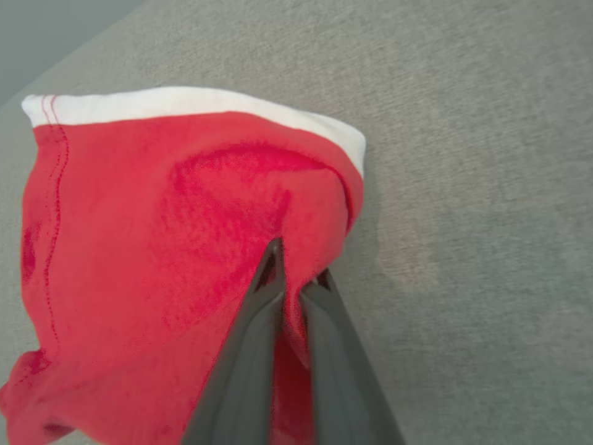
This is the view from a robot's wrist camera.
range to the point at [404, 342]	0.13 m
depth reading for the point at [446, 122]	0.13 m
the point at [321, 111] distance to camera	0.15 m
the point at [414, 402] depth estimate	0.13 m
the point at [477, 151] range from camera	0.13 m
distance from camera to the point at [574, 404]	0.11 m
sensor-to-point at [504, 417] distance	0.12 m
